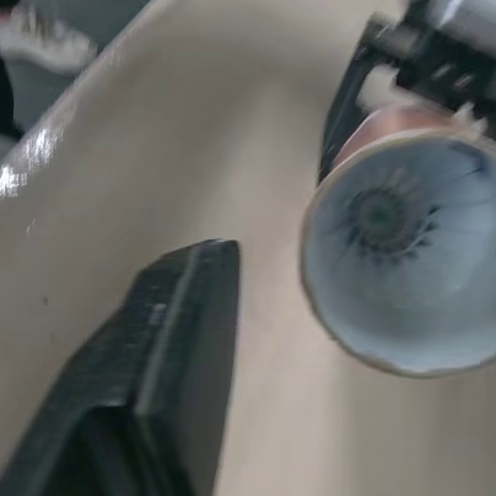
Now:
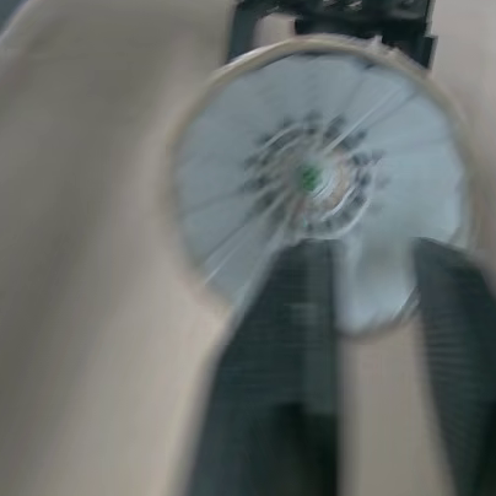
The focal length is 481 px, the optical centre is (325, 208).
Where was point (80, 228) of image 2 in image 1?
[158, 244]
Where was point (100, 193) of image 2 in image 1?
[180, 213]
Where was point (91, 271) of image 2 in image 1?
hidden
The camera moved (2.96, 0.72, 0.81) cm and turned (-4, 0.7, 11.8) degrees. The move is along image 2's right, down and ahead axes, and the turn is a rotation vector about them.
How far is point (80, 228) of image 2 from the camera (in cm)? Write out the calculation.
Match in image 1: (158, 244)
Lens distortion: small
Without the rotation = (158, 244) rotated by (4, -0.7, -11.8) degrees = (160, 245)
Shift in x = 160 - 80 = 80 px
Pixels from centre = 160 - 325 = -165 px
Depth = (focal length * move right - pixels from centre * move ahead) / shift = (481 * 2.96 - (-165) * 0.81) / 80 = (1423.76 - (-133.65)) / 80 = 1557.41 / 80 = 19.5 cm
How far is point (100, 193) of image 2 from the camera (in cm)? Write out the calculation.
Match in image 1: (180, 213)
Lens distortion: small
Without the rotation = (180, 213) rotated by (4, -0.7, -11.8) degrees = (174, 210)
Shift in x = 174 - 100 = 74 px
Pixels from centre = 174 - 325 = -151 px
Depth = (focal length * move right - pixels from centre * move ahead) / shift = (481 * 2.96 - (-151) * 0.81) / 74 = (1423.76 - (-122.31)) / 74 = 1546.07 / 74 = 20.9 cm
